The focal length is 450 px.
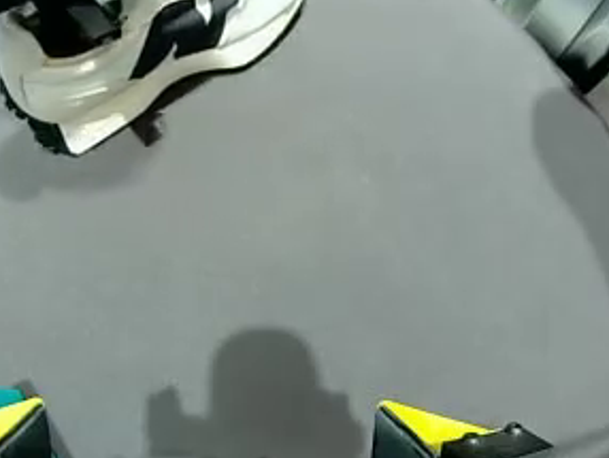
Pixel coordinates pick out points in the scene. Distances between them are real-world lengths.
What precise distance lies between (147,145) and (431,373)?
270mm

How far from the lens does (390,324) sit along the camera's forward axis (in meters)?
0.308

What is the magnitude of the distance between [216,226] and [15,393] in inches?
7.17

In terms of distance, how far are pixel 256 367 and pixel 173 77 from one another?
0.751ft

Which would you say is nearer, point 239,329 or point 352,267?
point 239,329

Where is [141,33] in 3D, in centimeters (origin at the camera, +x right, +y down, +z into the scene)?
(-10.9, -13.9, 28.0)

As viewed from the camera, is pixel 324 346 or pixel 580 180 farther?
pixel 580 180

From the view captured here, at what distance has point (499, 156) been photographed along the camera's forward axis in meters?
0.379

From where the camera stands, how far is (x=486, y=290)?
12.99 inches

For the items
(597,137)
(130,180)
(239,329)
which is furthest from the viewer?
(597,137)

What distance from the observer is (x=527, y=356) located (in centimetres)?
31.7

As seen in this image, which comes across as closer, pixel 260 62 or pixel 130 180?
pixel 130 180

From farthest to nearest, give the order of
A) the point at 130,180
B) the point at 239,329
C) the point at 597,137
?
1. the point at 597,137
2. the point at 130,180
3. the point at 239,329

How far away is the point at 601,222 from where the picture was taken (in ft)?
1.239

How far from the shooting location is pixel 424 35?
0.421 metres

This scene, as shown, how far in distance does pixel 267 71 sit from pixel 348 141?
3.69 inches

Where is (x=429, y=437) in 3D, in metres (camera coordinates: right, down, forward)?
(0.028, 0.043, 0.085)

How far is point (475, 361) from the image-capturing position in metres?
0.309

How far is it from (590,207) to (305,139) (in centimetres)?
29.0

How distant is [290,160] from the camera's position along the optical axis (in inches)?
13.48

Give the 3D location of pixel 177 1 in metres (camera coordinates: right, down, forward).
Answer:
(-0.087, -0.169, 0.293)

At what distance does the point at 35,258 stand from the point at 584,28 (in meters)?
0.915

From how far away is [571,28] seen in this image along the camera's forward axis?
67.8 cm
